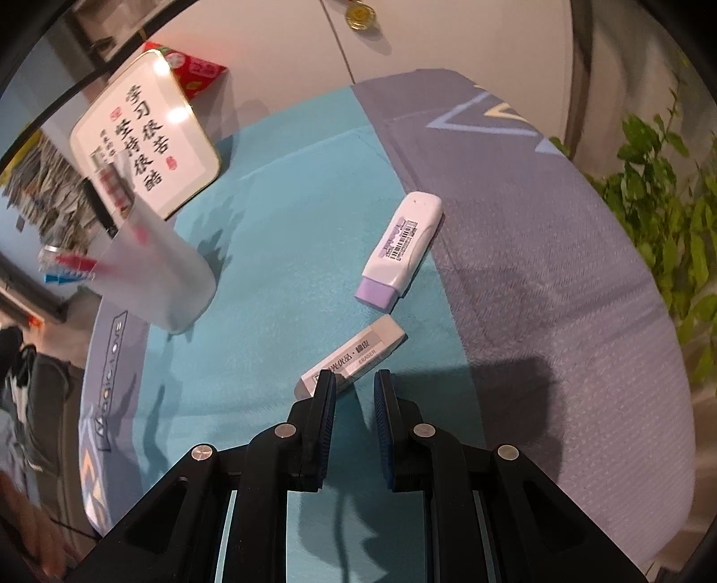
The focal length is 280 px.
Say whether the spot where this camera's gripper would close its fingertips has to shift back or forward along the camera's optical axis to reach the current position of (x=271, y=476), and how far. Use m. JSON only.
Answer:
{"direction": "back", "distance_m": 0.073}

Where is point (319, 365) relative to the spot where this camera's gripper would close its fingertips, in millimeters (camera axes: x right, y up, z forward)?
(-19, 7, 7)

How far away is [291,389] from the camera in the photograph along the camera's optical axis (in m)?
0.143

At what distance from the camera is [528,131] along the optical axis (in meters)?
0.181

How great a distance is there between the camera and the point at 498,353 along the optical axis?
0.391 ft

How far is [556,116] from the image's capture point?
436 millimetres

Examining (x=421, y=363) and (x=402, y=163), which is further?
(x=402, y=163)

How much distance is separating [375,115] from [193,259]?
0.236 m

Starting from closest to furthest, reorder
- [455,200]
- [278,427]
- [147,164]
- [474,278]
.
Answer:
[278,427] → [474,278] → [455,200] → [147,164]

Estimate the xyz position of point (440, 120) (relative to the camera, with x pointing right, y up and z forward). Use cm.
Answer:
(8.2, 18.0, 21.6)

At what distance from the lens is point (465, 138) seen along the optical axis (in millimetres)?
195

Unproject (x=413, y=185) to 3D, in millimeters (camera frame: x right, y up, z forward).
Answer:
(42, 88, 185)

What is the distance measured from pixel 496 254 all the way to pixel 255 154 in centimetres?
29.7

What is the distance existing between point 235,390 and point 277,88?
0.593 m

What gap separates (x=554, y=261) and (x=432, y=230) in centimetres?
7.6

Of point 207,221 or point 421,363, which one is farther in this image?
point 207,221

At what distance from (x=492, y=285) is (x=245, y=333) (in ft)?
0.497

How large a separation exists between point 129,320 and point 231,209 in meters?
0.168

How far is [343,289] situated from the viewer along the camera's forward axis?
16.1 cm

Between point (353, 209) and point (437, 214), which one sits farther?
point (353, 209)

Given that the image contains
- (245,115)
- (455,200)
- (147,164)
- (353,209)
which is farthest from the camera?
(245,115)

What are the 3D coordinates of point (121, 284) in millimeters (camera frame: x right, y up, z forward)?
(-150, 14, 129)

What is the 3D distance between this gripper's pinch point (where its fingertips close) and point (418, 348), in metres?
0.034

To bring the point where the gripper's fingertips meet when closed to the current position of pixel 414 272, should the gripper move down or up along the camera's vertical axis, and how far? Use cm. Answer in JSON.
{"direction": "up", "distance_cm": 5.5}

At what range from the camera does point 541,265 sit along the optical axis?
5.15 inches

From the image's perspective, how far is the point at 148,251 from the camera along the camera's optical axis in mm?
136

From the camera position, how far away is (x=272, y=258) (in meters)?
0.192
